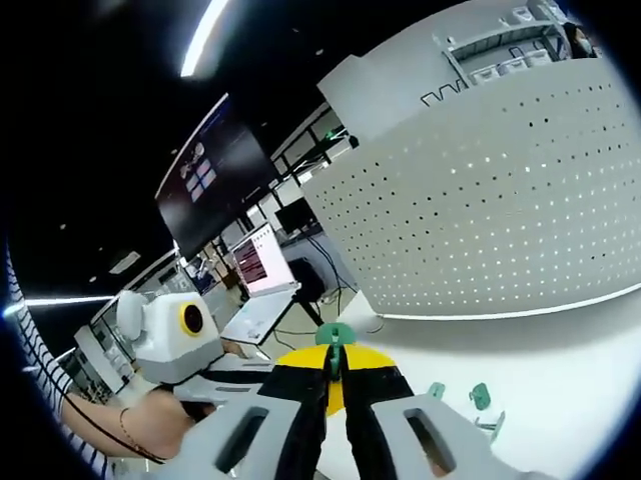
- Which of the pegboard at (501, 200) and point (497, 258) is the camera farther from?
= point (497, 258)
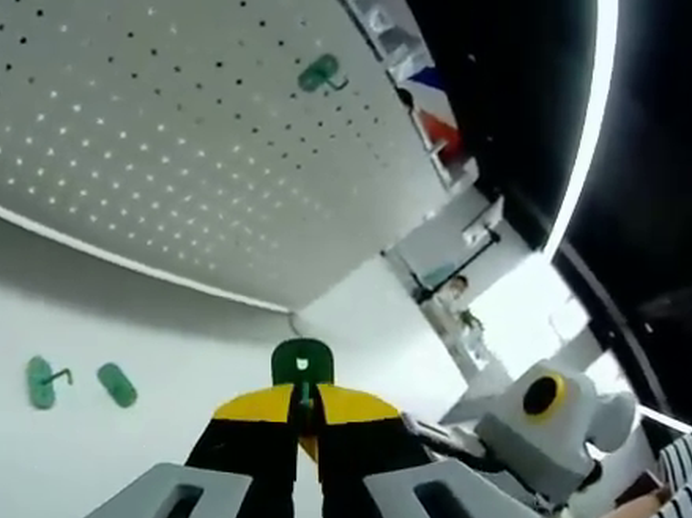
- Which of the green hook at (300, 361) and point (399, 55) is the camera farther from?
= point (399, 55)
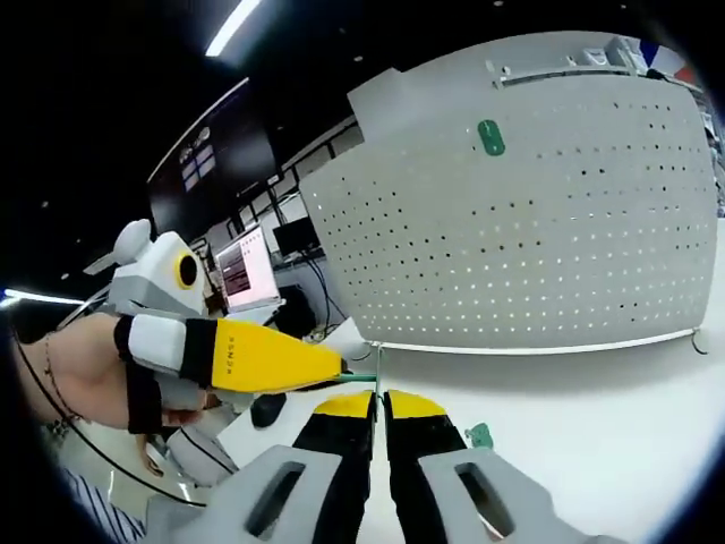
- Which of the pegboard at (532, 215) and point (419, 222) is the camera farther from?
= point (419, 222)
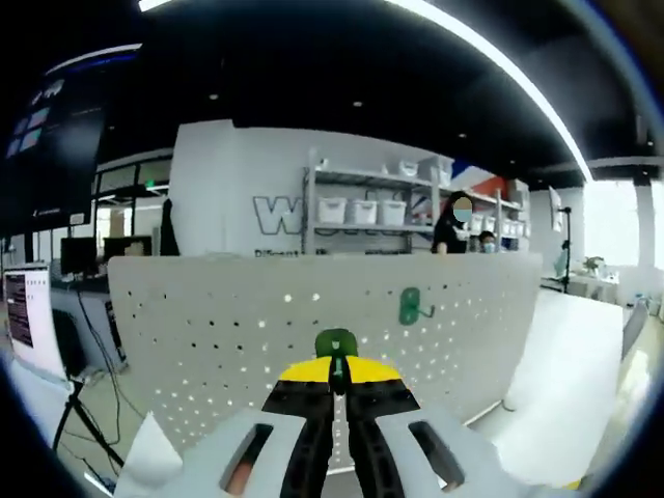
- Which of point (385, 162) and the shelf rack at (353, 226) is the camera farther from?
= point (385, 162)
